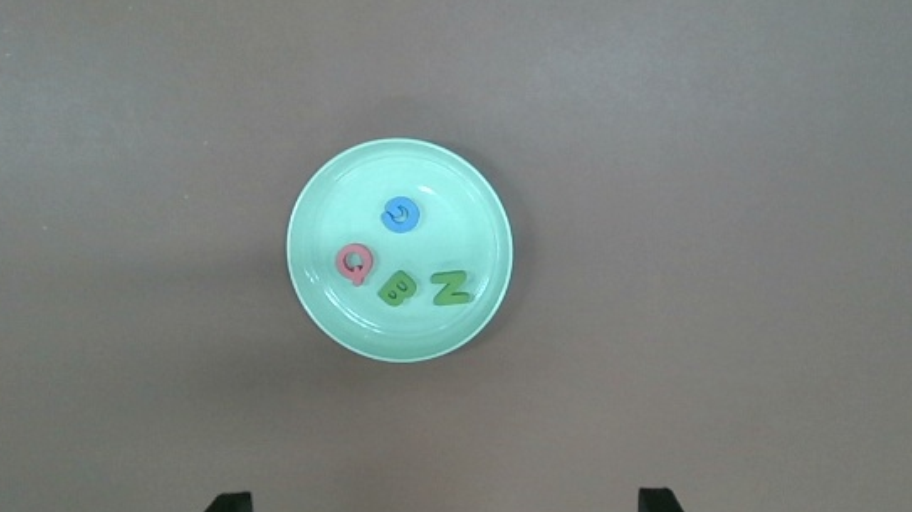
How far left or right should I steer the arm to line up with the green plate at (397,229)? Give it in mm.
That's 68 mm left.
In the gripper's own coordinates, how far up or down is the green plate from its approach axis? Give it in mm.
42 mm up in the tool frame.
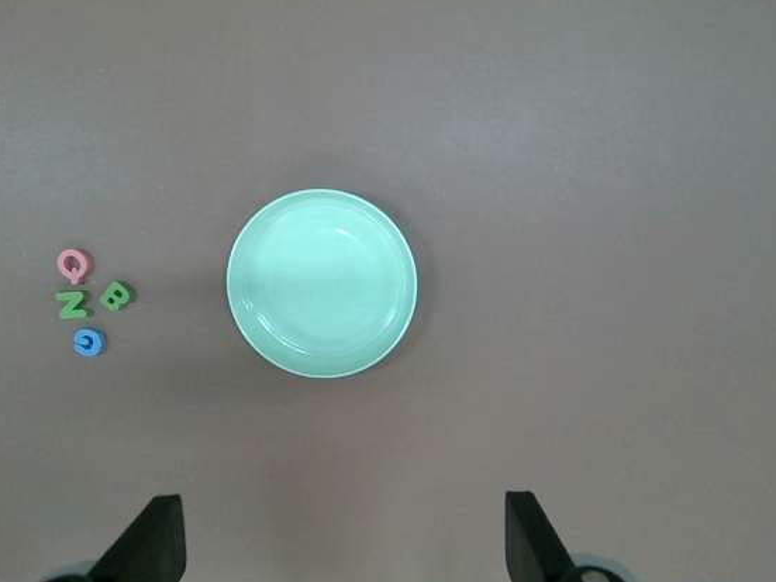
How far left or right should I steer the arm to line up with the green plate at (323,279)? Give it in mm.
That's 47 mm left.
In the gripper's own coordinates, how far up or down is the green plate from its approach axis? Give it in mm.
36 mm up in the tool frame.
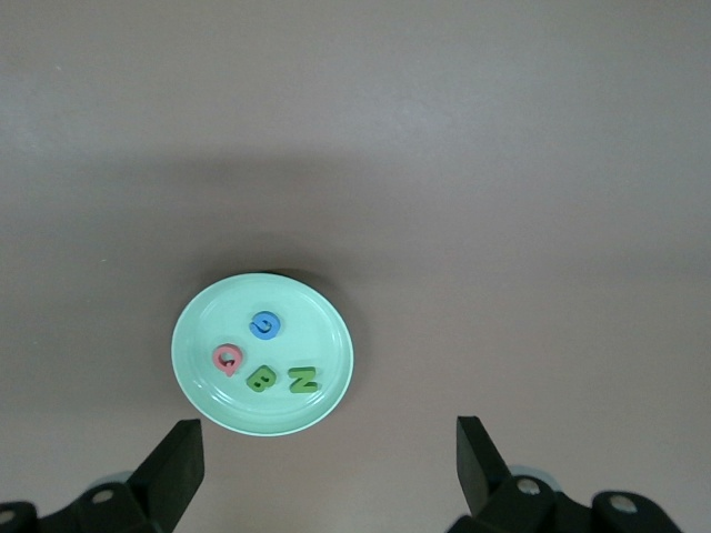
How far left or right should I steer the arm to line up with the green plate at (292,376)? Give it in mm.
That's 61 mm left.
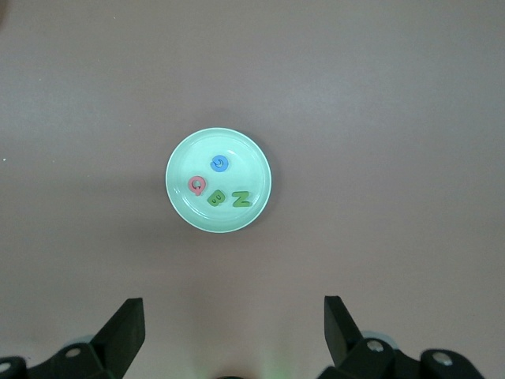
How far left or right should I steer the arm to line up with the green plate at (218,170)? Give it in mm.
That's 54 mm left.
